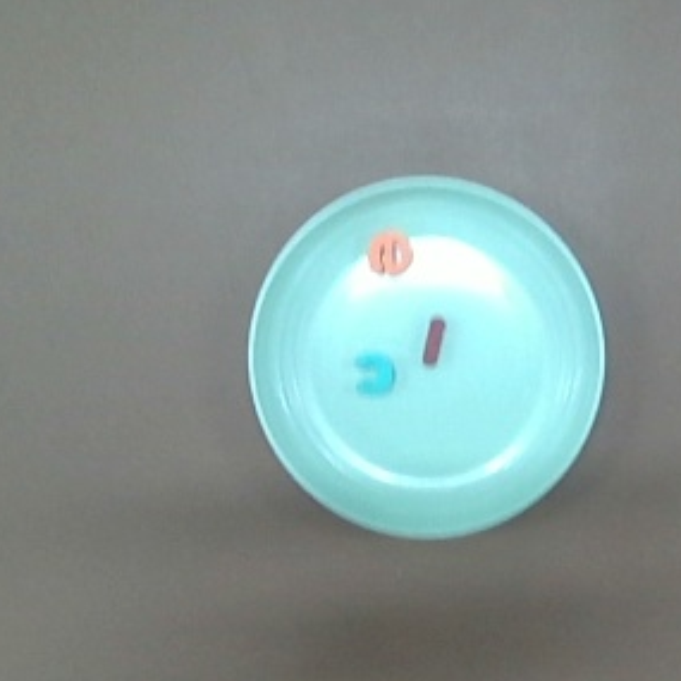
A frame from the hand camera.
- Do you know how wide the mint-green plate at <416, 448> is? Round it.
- 8 in or so.
